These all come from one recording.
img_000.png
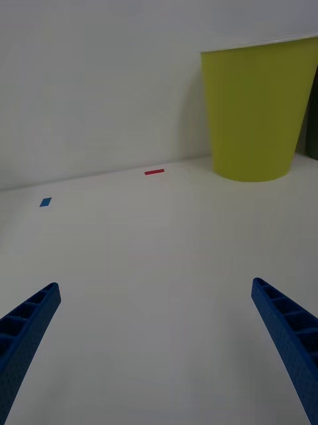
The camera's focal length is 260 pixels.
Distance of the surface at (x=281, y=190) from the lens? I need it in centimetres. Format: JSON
{"answer_cm": 46.0}

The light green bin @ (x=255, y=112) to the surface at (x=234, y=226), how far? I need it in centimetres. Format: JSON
{"answer_cm": 19.4}

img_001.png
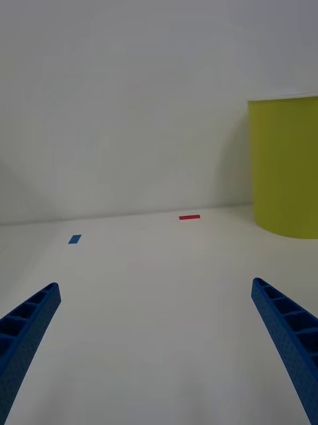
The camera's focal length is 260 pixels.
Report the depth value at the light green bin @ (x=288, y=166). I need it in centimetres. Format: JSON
{"answer_cm": 40.2}

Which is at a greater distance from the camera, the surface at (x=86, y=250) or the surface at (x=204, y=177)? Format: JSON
{"answer": "surface at (x=204, y=177)"}

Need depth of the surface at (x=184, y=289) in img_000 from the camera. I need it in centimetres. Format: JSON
{"answer_cm": 28.8}

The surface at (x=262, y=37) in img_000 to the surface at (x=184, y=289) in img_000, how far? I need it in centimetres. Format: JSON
{"answer_cm": 53.3}

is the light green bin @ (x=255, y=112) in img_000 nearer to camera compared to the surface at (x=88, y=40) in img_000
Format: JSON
{"answer": true}

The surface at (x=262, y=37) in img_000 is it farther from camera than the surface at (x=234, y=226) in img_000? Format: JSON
{"answer": true}

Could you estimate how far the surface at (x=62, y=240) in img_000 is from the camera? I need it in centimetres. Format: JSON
{"answer_cm": 41.1}

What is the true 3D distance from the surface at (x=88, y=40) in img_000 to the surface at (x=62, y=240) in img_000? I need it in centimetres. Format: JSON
{"answer_cm": 38.2}

